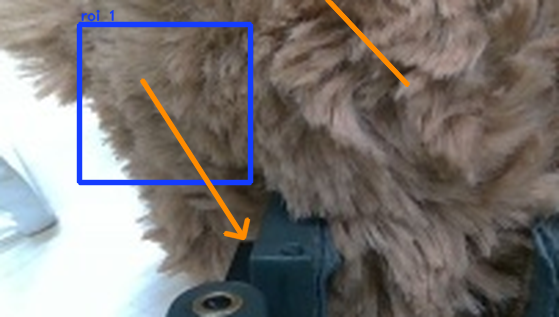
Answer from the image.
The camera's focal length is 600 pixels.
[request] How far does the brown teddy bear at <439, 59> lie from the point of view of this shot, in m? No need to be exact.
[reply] 0.07 m
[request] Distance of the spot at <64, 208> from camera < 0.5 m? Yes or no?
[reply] yes
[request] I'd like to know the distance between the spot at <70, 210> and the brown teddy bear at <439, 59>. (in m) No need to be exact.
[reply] 0.18 m
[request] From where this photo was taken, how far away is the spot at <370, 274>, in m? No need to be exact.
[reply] 0.09 m
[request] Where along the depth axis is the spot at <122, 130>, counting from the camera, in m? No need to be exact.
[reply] 0.11 m
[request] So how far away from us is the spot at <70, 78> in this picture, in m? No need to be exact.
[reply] 0.12 m
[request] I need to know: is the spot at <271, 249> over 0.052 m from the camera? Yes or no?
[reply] yes
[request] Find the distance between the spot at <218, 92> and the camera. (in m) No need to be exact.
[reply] 0.09 m
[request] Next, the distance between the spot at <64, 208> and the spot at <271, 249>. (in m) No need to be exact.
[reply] 0.16 m
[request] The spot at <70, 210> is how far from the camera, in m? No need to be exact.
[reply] 0.22 m
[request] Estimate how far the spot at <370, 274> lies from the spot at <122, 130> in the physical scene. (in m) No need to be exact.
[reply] 0.05 m
